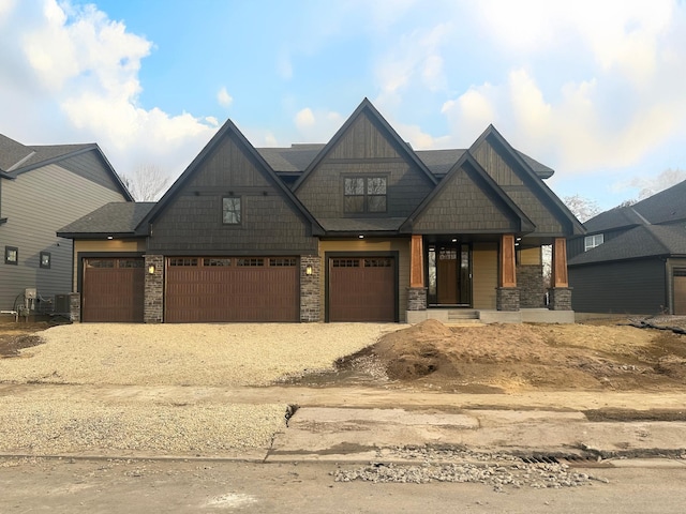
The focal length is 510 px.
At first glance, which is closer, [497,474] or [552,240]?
[497,474]

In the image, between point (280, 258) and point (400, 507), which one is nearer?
point (400, 507)

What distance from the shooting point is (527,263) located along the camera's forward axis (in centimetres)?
2133

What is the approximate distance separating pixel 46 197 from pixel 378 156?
53.8 ft

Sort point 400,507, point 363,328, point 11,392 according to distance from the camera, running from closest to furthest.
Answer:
point 400,507 < point 11,392 < point 363,328

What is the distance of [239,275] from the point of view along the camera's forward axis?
18531 mm

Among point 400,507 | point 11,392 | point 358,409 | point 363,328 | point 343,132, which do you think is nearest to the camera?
point 400,507

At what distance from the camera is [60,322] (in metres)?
20.8

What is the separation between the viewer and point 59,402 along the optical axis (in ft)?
27.0

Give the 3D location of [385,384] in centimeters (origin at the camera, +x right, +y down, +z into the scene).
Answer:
(79, 240, 957)

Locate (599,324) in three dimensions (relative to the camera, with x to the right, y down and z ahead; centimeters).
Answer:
(872, 231, 1733)

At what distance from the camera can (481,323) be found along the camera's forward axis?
17078mm

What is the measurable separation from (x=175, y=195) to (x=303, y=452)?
1459 cm

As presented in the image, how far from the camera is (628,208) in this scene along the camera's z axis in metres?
35.2

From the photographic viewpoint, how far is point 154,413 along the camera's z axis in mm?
7320

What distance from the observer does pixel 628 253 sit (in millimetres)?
26531

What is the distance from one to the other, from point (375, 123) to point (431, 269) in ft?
19.9

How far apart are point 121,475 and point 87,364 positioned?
7241 mm

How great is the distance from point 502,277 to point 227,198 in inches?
402

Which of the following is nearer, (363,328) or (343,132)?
(363,328)

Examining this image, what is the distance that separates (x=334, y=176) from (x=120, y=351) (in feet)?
33.5

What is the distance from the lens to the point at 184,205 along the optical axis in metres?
18.6

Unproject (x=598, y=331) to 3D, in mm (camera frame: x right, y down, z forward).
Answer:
(7171, 2090, 14312)
